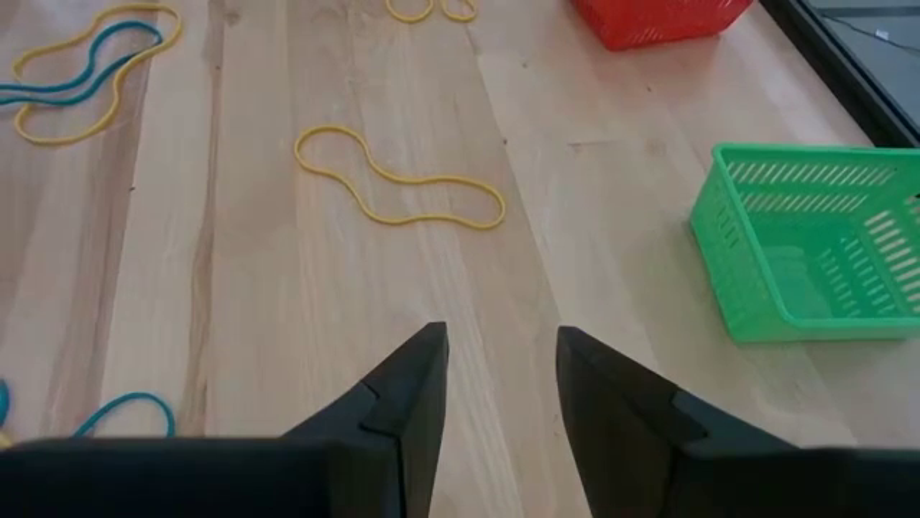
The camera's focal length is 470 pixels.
would 500 mm of forward travel leave the gripper short of the red basket at [630, 23]
Reply YES or NO. NO.
would 100 mm of forward travel leave the gripper short of the green basket at [807, 210]
Reply YES or NO. YES.
How do I reposition the tool tip sideways and up or down so it's aimed at the red basket at [630, 23]? You'd go 121 mm to the right and 103 mm up.
Would a move to the left bring the gripper in line with the green basket at [807, 210]? Reply YES or NO. NO.
